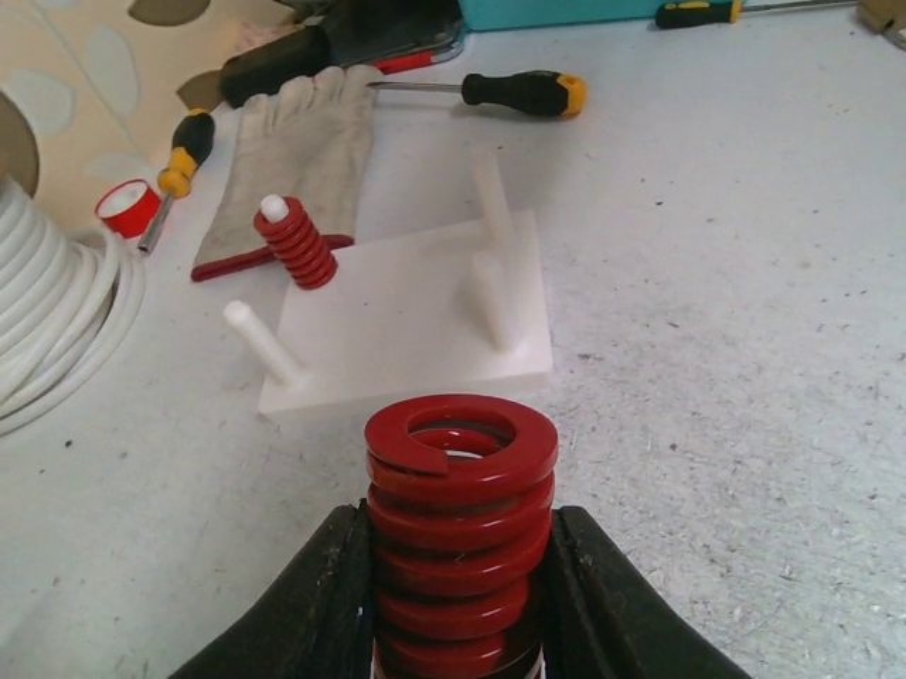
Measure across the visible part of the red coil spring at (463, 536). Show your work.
True size: about 2.6 cm
Edge pixels: (377, 536), (548, 536)
Apparent size = 548 - 377 = 171 px
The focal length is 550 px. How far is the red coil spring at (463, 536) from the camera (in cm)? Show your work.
Depth = focal length * true size / apparent size = 550 * 2.6 / 171 = 8.4 cm
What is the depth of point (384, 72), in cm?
51.1
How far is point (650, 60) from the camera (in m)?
0.42
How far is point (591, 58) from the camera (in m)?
0.44
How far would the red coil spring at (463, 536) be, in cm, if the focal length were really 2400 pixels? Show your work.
Depth = focal length * true size / apparent size = 2400 * 2.6 / 171 = 36.5 cm
